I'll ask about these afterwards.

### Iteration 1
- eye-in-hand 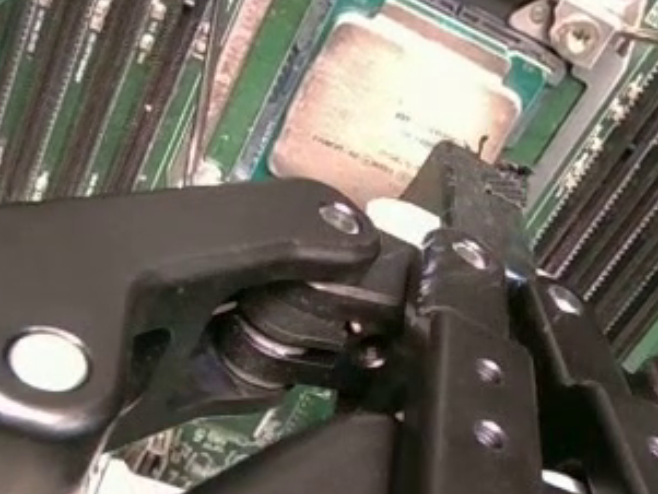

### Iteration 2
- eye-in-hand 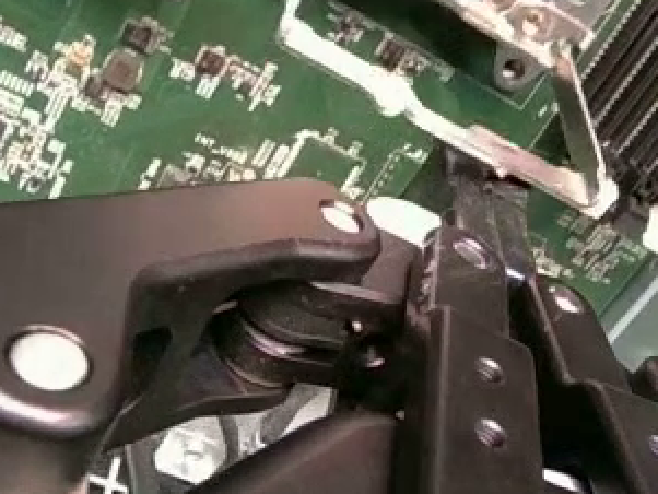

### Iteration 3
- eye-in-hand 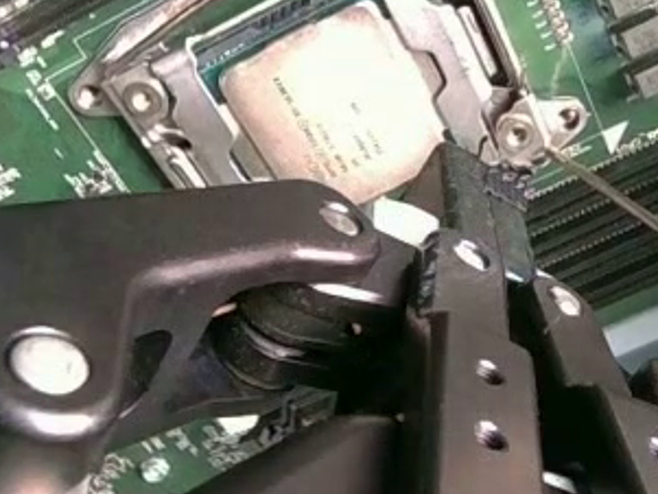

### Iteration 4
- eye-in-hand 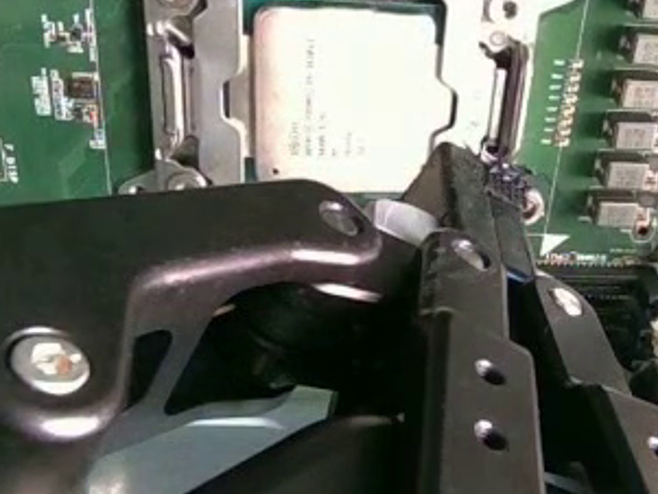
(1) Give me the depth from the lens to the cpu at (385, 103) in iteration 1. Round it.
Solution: Somewhere near 17 centimeters.
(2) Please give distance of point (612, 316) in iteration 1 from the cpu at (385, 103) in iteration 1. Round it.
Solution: Just about 8 centimeters.
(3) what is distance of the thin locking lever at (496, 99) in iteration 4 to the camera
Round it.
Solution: Its depth is about 19 centimeters.
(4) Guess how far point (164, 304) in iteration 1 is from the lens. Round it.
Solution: 9 centimeters.
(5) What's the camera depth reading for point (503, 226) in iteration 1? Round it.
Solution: Point (503, 226) in iteration 1 sits about 14 centimeters away.
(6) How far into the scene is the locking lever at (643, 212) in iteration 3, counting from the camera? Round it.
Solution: Close to 21 centimeters.
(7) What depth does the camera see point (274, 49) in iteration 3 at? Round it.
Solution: Estimated at 18 centimeters.
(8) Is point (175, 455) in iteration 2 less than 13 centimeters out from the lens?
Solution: no
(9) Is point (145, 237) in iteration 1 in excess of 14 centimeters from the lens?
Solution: no
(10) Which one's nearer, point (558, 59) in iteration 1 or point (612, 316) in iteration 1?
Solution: Going with point (558, 59) in iteration 1.
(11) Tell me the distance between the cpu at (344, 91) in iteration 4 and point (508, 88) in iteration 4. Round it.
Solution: Close to 4 centimeters.
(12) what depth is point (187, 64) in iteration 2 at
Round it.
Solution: 20 centimeters.
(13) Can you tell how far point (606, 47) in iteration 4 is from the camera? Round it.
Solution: Maybe 19 centimeters.
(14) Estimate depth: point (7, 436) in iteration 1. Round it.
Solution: 7 centimeters from the camera.
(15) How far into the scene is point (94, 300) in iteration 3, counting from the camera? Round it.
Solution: Somewhere near 8 centimeters.
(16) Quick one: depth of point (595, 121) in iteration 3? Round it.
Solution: Around 20 centimeters.
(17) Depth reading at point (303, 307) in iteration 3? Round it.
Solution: It's 11 centimeters away.
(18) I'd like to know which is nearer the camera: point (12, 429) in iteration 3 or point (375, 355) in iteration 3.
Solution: Point (12, 429) in iteration 3 sits closer.
